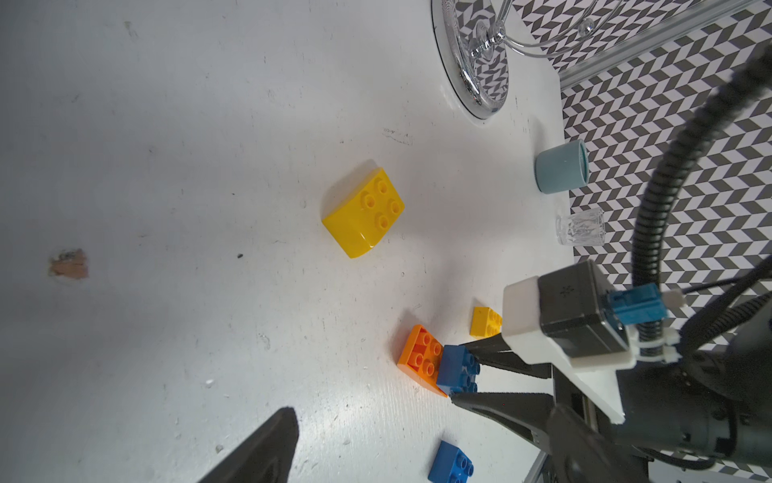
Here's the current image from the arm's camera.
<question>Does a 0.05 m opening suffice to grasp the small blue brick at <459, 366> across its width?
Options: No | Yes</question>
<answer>Yes</answer>
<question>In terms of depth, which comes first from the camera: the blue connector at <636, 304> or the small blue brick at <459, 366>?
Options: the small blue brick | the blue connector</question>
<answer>the blue connector</answer>
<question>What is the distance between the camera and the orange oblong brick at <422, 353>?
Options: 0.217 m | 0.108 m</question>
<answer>0.217 m</answer>
